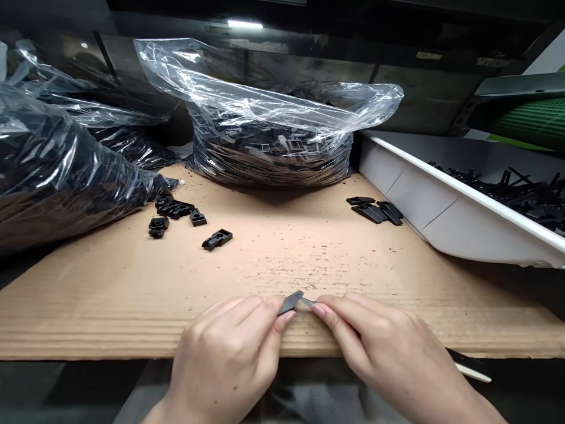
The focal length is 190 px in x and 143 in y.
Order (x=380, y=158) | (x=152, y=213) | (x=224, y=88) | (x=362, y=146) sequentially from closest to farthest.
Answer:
1. (x=224, y=88)
2. (x=152, y=213)
3. (x=380, y=158)
4. (x=362, y=146)

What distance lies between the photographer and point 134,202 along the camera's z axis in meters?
0.261

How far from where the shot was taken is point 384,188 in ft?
1.252

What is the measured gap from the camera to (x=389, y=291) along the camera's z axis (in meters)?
0.210

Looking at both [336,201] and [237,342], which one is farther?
[336,201]

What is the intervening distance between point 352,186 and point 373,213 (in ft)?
0.418

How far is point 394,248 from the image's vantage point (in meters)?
0.268

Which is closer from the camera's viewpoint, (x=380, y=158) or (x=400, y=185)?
(x=400, y=185)

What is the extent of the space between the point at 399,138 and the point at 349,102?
11.06 inches

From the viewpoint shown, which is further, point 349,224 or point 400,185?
point 400,185

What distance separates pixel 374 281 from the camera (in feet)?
0.717

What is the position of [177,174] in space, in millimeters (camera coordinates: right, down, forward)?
(-225, -107, 395)

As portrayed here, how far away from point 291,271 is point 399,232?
7.84 inches

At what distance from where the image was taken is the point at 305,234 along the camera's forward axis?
0.902 ft

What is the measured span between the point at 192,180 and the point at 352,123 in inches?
12.37

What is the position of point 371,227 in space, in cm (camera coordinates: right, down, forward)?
(14.2, 3.3, 30.2)

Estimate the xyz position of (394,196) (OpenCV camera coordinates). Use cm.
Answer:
(20.7, -3.7, 35.0)

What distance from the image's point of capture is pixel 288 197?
0.357m

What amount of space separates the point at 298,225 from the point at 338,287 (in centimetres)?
12.0

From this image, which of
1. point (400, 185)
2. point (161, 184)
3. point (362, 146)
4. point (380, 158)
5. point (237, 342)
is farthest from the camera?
point (362, 146)

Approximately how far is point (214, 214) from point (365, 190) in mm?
316

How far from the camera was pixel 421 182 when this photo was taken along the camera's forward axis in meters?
0.292

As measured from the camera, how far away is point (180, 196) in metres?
0.323
